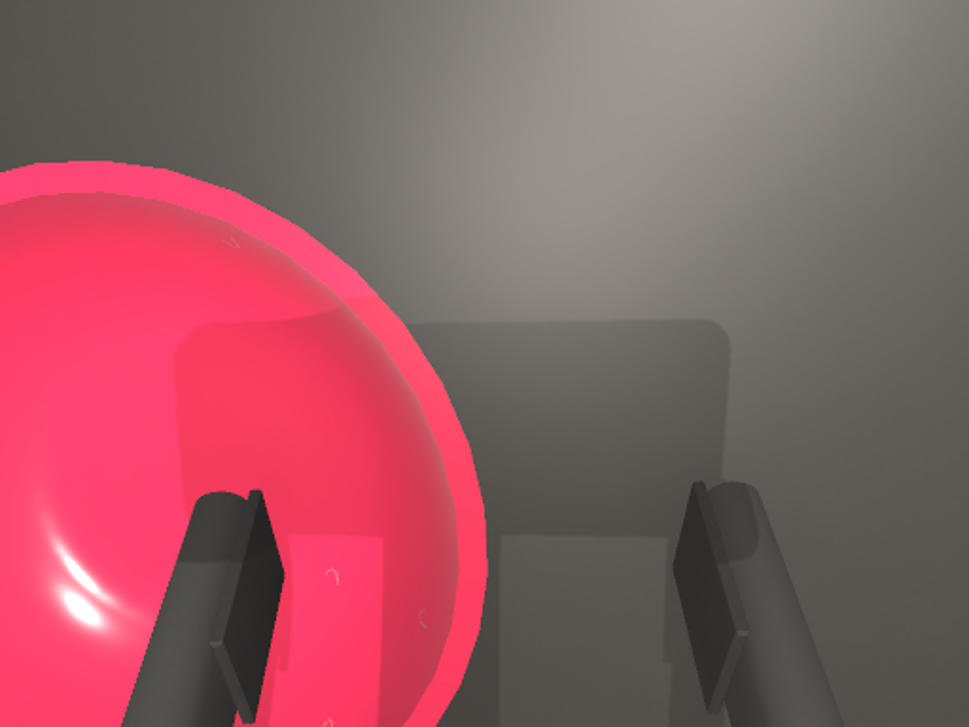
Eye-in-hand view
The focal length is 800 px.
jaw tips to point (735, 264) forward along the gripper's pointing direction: 18 millimeters
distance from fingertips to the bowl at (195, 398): 40 millimeters
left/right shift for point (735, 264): right: 31 millimeters
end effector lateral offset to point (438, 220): left: 5 millimeters
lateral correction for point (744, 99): right
